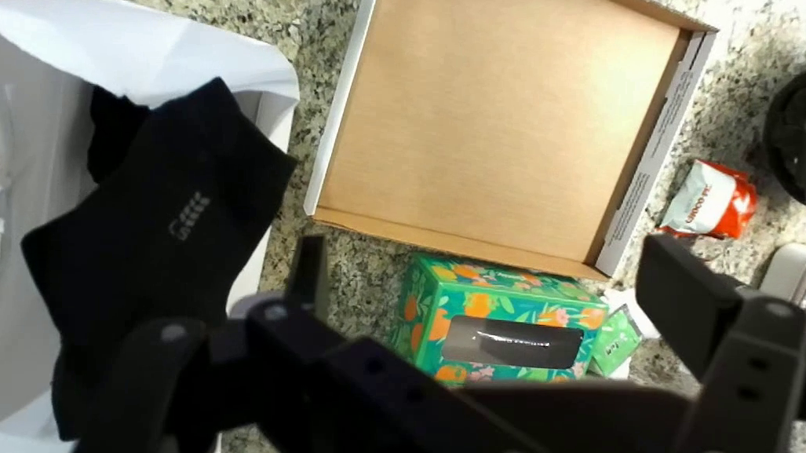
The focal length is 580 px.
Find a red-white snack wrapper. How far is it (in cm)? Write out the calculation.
Position in the image: (712, 206)
Opposite edges: (701, 234), (725, 167)
Span in the image = sqrt((725 - 701)^2 + (234 - 167)^2) = 71 px
Physical span ≈ 8.9 cm
Depth = focal length * physical span / span in the image = 580 * 8.9 / 71 = 72.7 cm
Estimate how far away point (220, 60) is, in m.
0.319
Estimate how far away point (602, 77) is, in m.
0.685
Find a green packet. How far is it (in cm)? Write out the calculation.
Position in the image: (618, 339)
Opposite edges: (590, 371), (633, 319)
Span in the image = sqrt((633 - 590)^2 + (371 - 319)^2) = 67 px
Physical span ≈ 8.8 cm
Depth = focal length * physical span / span in the image = 580 * 8.8 / 67 = 76.2 cm
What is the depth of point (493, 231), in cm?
70.8
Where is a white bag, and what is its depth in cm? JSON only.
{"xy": [49, 45], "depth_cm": 23.9}
